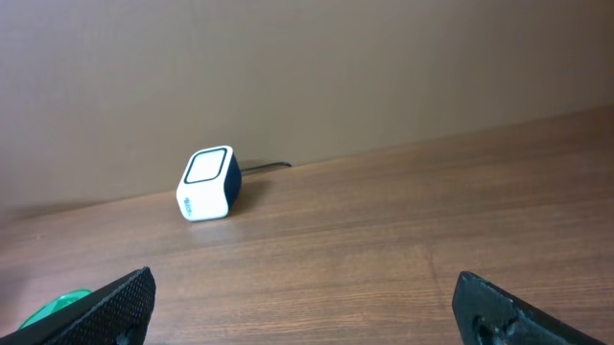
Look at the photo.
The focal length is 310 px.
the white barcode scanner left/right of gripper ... Left.
